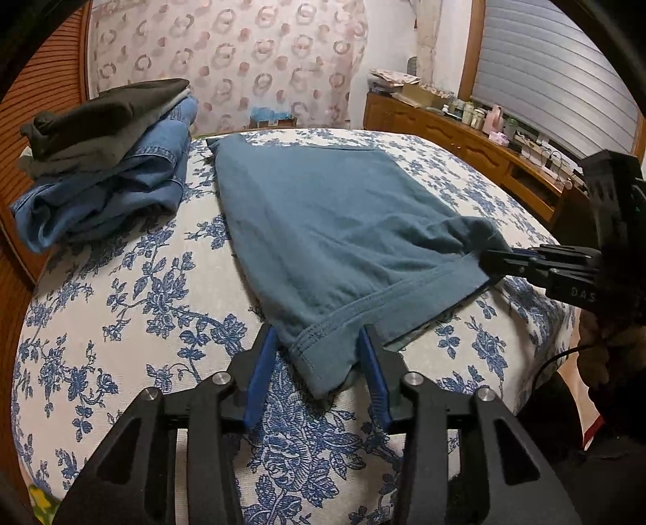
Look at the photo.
### Assess if the teal pants at (323, 226) is at a larger distance from the camera than the floral bedspread at (121, 303).
Yes.

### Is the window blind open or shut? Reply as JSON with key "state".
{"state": "shut"}

### Depth reading at the point at (486, 132)? Report lengths in cm. Roughly is fine.
120 cm.

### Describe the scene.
A wrist or hand-held gripper with two dark jaws and blue inner pads reaches over a bed with a blue-and-white floral cover. Clothing lies on the bed, including a blue-grey garment in the middle and a stack at the left. Behind it are a patterned curtain, a wooden cabinet with small items on top, and a window covered by a grey blind.

### How distant is the teal pants at (323, 226) from the floral bedspread at (121, 303)? Report lengths in cm. Roughly is fine.
15 cm.

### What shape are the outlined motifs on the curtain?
The outlined motifs on the curtain are ring-shaped.

